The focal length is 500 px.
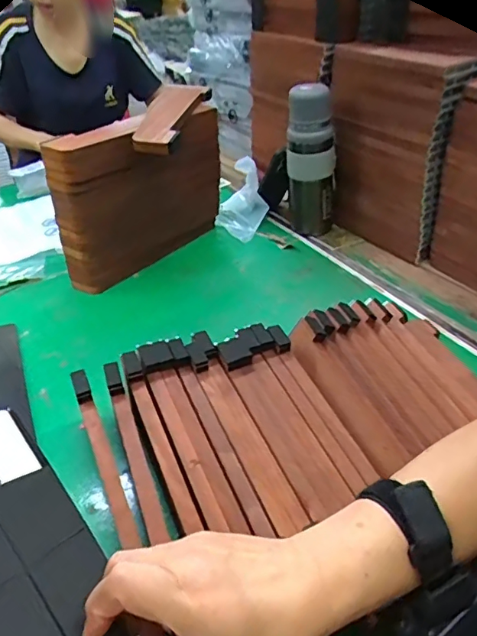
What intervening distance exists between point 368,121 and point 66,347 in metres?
0.59

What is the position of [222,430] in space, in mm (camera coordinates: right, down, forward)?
(-15, 108, 482)

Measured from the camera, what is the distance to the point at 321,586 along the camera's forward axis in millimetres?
277

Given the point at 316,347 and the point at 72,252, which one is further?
the point at 72,252

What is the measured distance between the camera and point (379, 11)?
87.0 cm

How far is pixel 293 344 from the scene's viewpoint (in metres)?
0.57

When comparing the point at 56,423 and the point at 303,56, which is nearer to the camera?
the point at 56,423

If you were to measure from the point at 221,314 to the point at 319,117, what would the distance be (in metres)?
0.37

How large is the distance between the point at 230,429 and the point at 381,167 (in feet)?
1.72

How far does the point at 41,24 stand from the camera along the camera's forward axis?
1.17 metres

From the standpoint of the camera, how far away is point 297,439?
18.60 inches

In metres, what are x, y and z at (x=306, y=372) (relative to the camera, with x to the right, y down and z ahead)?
(0.073, 0.059, 0.540)

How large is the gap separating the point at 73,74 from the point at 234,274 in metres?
0.77

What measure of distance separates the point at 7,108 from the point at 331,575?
134.6 cm

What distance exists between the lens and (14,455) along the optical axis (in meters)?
0.34

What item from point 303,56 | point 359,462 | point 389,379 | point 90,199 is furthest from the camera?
point 303,56

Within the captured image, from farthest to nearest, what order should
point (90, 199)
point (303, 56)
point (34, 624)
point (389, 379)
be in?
point (303, 56)
point (90, 199)
point (389, 379)
point (34, 624)

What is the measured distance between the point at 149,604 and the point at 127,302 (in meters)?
0.58

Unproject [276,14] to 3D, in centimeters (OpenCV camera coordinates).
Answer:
(7.8, -62.8, 104.0)

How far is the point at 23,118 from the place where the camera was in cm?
127.8

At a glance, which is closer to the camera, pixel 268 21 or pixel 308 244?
pixel 308 244

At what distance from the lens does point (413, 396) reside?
532 mm

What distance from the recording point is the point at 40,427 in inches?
22.36
